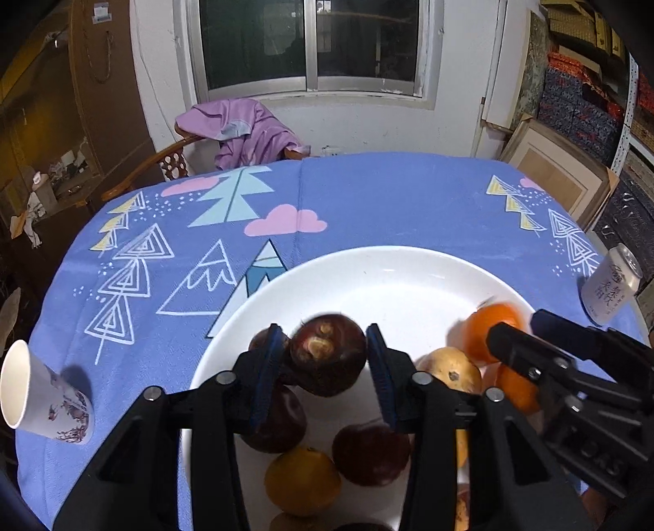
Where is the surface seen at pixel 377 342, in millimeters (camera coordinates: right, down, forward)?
(23, 31, 104)

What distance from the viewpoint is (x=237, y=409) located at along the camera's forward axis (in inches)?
2.65

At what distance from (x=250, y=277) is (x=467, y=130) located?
4.515ft

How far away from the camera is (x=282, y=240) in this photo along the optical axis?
0.812 feet

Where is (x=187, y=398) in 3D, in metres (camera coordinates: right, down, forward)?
(-0.049, 0.046, 0.073)

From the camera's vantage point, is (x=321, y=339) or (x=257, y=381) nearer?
(x=257, y=381)

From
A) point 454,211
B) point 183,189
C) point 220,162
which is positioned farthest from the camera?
point 220,162

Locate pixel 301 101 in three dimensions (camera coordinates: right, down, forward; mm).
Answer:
(-98, -744, 933)

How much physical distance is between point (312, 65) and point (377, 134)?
46.2 cm

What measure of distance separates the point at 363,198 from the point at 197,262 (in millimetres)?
200

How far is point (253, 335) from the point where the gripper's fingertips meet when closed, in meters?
0.049

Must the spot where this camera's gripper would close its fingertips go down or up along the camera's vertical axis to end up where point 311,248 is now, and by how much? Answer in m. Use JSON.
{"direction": "up", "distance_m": 0.054}

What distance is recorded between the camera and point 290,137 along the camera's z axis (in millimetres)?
659

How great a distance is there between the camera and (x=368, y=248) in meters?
0.189

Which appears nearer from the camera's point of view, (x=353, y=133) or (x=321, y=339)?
(x=321, y=339)

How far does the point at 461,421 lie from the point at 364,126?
47.63 inches

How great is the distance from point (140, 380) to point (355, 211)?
0.889ft

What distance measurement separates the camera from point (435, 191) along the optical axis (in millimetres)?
306

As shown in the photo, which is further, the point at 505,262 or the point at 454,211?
the point at 454,211

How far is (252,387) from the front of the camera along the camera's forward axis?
7.7 centimetres

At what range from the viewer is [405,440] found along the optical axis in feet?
0.315

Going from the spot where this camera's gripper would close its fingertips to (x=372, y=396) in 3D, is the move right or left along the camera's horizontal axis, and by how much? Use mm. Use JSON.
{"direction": "right", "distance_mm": 32}

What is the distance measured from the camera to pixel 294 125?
1.007 m

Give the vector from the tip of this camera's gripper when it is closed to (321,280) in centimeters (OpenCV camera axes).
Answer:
(-0.1, -2.7, 4.9)

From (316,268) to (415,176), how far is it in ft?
0.794

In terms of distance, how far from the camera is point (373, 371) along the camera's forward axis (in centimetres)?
9.9

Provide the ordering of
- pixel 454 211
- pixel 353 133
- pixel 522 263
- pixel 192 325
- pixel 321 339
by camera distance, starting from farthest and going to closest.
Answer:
1. pixel 353 133
2. pixel 454 211
3. pixel 522 263
4. pixel 192 325
5. pixel 321 339
